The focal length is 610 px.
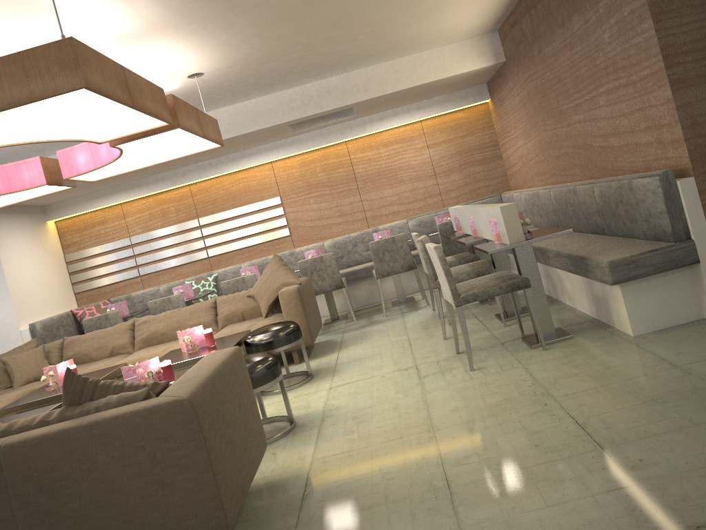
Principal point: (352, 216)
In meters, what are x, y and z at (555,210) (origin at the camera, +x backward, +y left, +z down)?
(-5.31, -1.76, -0.06)

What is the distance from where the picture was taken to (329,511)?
7.62 ft

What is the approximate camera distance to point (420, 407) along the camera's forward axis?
10.5 ft

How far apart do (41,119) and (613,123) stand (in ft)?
11.3

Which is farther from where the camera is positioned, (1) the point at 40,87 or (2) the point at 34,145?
(2) the point at 34,145

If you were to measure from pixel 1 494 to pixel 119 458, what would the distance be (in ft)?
1.38

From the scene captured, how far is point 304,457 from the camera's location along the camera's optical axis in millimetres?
2940

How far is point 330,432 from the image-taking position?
3186 mm

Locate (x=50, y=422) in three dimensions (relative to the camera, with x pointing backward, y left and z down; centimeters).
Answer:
(-219, 109, 74)

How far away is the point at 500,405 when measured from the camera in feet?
9.58

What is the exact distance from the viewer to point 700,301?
11.1 ft

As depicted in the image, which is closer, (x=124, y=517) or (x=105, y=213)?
(x=124, y=517)

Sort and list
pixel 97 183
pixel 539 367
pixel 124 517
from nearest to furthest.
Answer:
pixel 124 517 < pixel 539 367 < pixel 97 183

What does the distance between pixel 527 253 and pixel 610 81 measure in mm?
1274

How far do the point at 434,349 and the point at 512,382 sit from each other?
3.74ft

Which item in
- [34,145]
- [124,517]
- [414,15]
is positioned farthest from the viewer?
[34,145]

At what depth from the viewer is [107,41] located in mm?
3771

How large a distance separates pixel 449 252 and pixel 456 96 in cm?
221

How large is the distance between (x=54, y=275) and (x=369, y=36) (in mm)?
4892

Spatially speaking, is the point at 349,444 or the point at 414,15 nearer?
the point at 349,444

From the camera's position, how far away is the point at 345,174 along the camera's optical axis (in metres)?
7.59

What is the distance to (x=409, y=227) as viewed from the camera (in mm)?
7397

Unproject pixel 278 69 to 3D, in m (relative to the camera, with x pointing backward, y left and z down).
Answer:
(-5.46, 0.67, -1.32)
